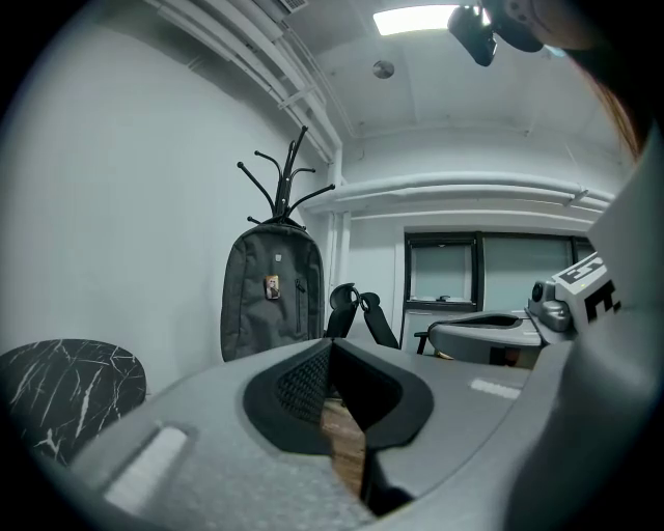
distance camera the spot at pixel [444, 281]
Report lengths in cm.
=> 173.7 cm.
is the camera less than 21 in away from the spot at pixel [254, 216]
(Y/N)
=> N.
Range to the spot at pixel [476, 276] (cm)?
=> 152.6 cm.
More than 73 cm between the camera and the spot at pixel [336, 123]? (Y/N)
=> Y.
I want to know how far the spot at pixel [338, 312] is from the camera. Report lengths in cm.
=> 93.8 cm.
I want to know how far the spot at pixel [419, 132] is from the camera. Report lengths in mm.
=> 1546 mm.
